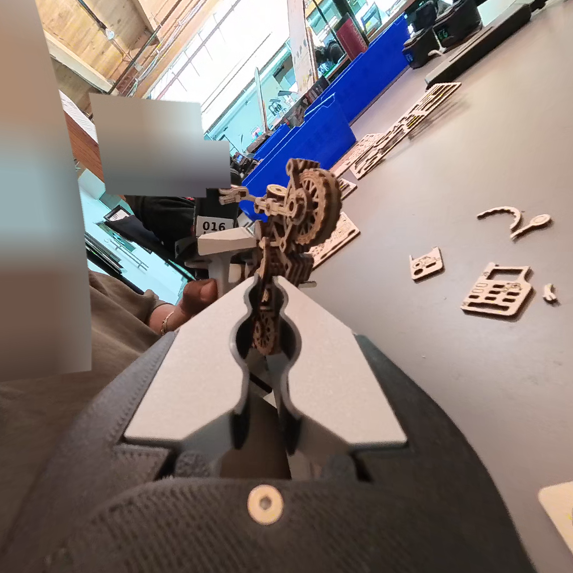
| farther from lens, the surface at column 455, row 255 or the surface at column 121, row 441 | The surface at column 455, row 255. |
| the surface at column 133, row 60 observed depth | 467.9 cm. |
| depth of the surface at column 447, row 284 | 20.8 cm. |
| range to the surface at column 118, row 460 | 5.5 cm. |
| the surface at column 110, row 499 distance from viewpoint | 4.9 cm. |
